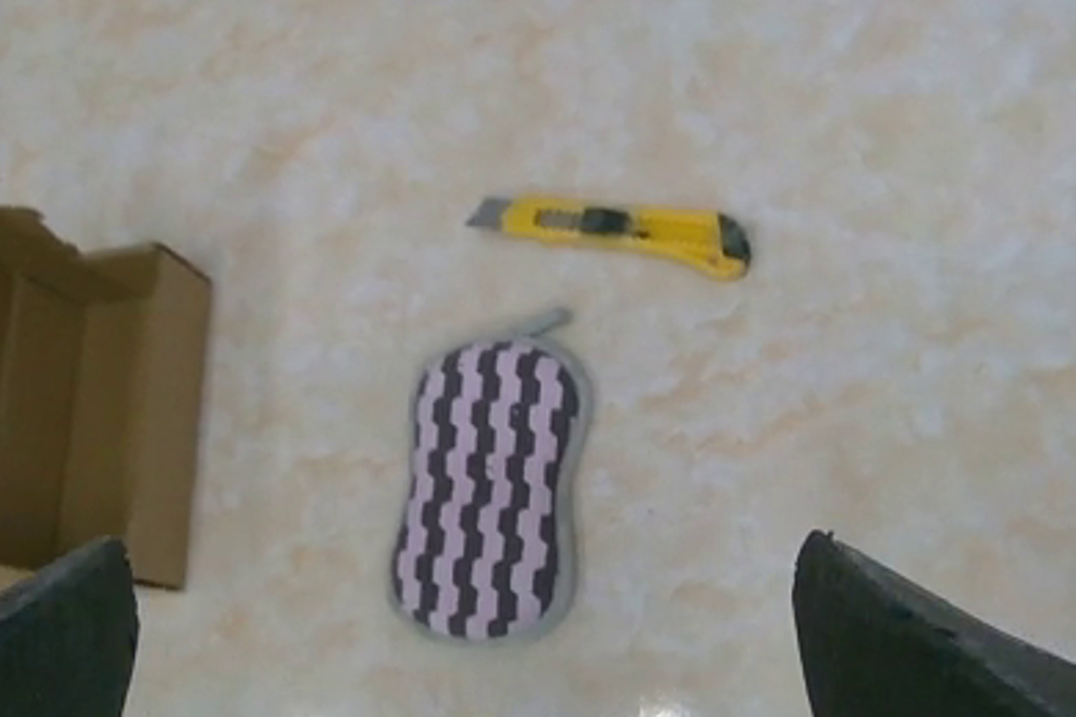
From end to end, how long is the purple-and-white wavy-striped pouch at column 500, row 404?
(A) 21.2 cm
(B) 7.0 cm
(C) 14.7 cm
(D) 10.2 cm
(C)
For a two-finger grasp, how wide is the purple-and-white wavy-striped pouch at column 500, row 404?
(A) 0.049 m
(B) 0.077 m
(B)
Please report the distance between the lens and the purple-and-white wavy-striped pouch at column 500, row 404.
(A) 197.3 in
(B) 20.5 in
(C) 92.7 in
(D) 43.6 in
(B)
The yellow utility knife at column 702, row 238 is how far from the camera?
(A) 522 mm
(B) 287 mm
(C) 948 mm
(A)
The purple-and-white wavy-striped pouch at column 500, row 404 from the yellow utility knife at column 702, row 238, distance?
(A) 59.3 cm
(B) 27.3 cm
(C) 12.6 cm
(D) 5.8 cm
(C)
